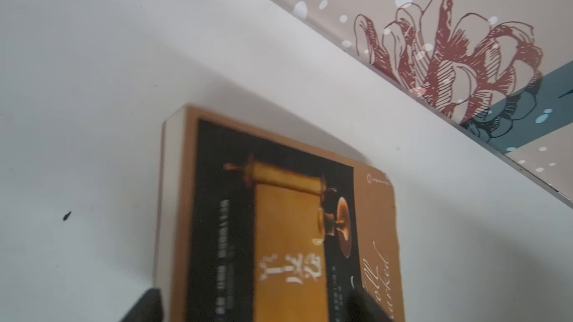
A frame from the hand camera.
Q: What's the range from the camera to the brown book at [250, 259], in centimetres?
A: Roughly 13.3 cm.
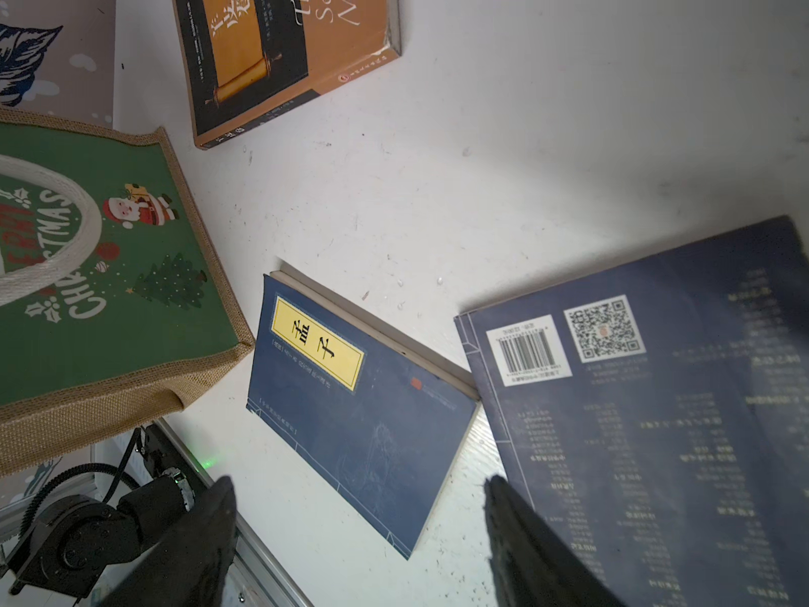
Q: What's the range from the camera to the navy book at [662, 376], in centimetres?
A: Roughly 14.4 cm.
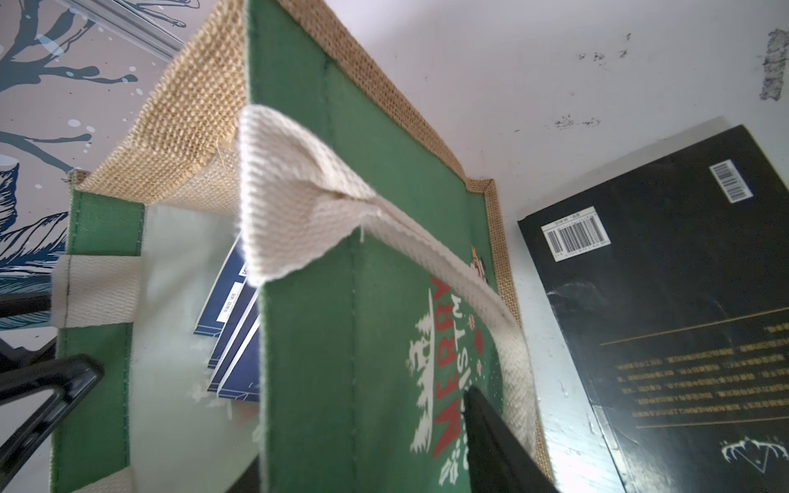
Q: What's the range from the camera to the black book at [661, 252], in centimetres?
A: Roughly 19.1 cm.
